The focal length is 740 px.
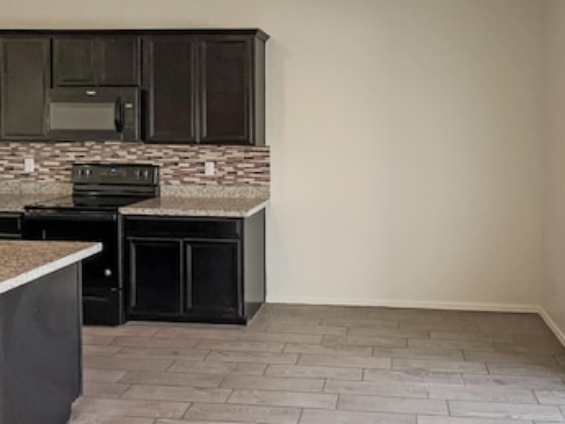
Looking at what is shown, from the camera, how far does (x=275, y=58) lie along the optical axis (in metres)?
6.01

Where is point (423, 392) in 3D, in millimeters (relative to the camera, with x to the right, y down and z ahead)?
(761, 976, 3899)

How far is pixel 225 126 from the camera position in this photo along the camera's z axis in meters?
5.64

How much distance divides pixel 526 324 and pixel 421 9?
2.58 m

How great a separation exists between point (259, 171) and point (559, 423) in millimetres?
3319

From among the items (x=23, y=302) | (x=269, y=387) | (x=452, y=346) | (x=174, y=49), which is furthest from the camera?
(x=174, y=49)

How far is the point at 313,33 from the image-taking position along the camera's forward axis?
234 inches

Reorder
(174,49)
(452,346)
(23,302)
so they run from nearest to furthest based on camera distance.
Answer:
(23,302) → (452,346) → (174,49)

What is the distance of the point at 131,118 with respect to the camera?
574cm

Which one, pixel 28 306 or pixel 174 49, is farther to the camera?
pixel 174 49

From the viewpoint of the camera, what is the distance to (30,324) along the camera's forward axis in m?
3.13

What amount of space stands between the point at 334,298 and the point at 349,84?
1732 millimetres

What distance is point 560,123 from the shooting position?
4936mm

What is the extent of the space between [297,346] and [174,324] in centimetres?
108

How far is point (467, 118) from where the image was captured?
18.9ft

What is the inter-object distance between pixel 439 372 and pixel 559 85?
2219 millimetres

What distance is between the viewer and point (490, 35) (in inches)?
224

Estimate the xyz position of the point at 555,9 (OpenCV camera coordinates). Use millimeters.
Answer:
(1936, -1441, 5133)

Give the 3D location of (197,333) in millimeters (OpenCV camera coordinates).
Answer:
(-589, 852, 5235)

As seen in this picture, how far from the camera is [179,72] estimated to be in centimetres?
569

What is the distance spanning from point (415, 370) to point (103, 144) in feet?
10.7

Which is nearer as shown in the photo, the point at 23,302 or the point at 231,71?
the point at 23,302

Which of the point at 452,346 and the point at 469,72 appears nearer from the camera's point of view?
the point at 452,346
